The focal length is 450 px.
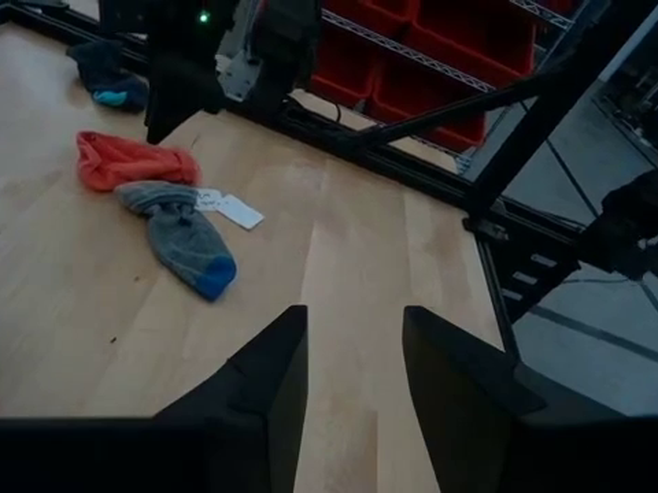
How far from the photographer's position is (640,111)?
515.7cm

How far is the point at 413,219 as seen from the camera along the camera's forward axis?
632 millimetres

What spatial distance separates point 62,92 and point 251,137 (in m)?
0.235

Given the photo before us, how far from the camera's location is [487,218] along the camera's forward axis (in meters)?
0.716

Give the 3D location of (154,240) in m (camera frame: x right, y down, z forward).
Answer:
(-0.161, -0.006, 0.403)

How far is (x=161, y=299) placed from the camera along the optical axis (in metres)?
0.370

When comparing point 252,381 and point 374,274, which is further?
point 374,274

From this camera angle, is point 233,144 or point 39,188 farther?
point 233,144

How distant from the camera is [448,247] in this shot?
24.33 inches

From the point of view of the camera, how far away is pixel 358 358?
0.412 m

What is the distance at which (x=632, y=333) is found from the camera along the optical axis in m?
2.187

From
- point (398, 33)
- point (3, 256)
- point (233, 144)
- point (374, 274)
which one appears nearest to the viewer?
point (3, 256)

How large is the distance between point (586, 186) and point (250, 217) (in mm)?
3597

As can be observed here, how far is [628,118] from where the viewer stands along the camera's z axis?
5212 mm

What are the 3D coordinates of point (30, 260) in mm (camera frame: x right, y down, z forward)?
(-239, 12, 346)

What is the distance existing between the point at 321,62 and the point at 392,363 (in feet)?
5.796

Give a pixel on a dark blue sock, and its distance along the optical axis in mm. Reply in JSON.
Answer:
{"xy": [108, 77], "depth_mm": 551}

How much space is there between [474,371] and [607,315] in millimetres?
2553
